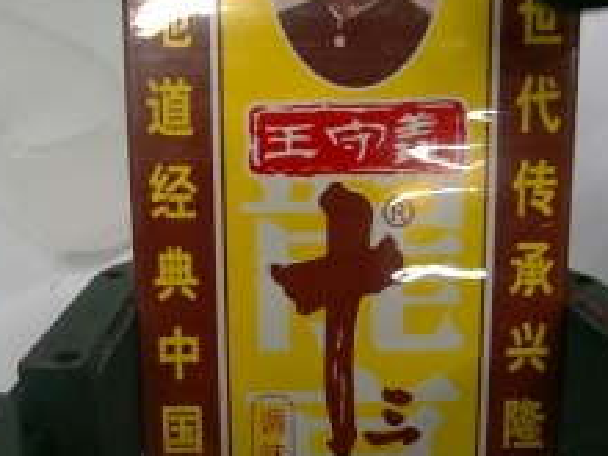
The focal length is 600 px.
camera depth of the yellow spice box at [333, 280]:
8 centimeters
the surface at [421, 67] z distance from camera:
8 centimeters
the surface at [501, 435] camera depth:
9 centimeters
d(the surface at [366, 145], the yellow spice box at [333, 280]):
2 centimeters
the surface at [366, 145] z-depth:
8 centimeters
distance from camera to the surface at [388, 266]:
8 centimeters
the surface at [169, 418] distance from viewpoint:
8 centimeters
